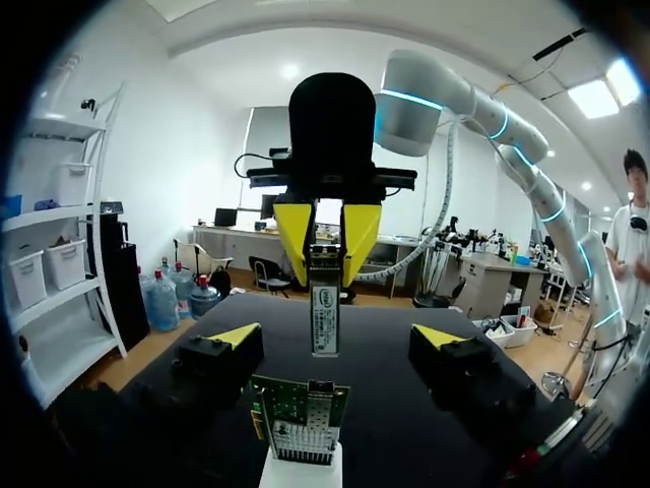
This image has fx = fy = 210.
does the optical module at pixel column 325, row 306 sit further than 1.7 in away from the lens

Yes.

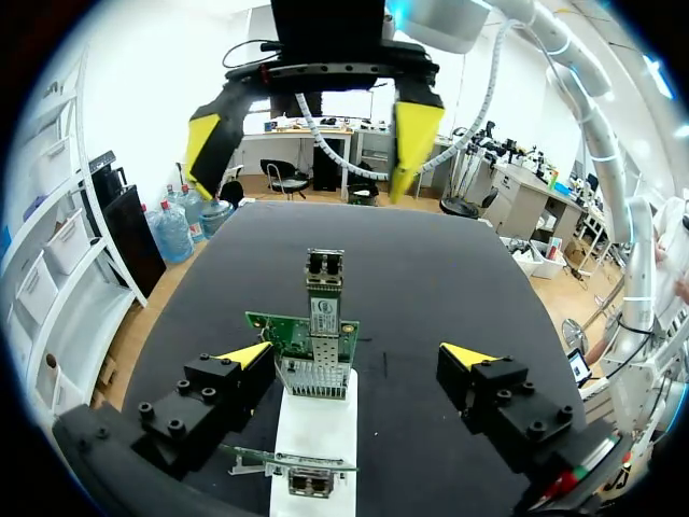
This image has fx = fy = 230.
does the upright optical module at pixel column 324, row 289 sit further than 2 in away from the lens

Yes.

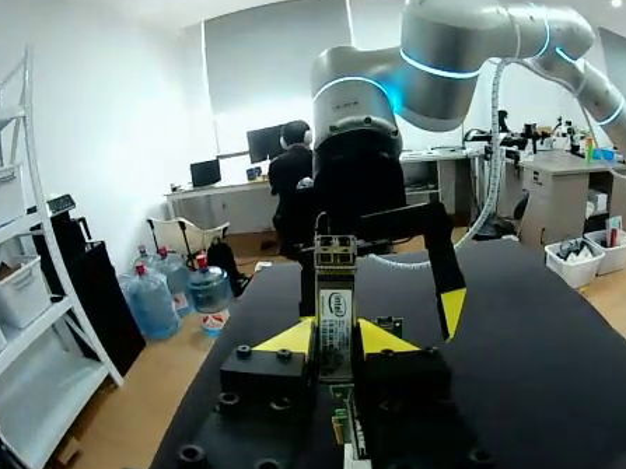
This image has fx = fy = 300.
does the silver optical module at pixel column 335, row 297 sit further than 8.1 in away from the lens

No.

